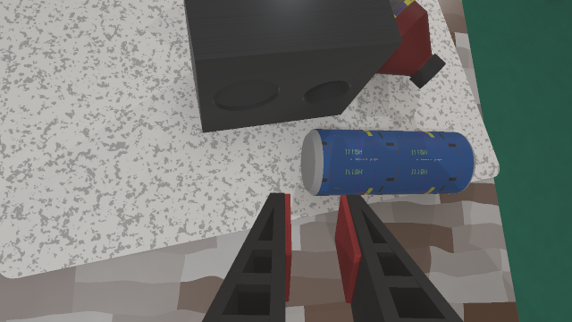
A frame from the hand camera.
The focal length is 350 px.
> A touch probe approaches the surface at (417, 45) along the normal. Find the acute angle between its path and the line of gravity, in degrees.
41 degrees
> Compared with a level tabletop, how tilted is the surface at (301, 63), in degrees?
90 degrees
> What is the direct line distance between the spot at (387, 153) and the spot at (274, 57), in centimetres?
11.6 centimeters
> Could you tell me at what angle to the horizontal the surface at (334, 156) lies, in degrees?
5 degrees
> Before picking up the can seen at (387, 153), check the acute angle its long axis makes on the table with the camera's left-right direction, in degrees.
3 degrees
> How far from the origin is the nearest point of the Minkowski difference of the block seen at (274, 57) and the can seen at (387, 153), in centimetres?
2.0 centimeters
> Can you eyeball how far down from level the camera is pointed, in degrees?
71 degrees
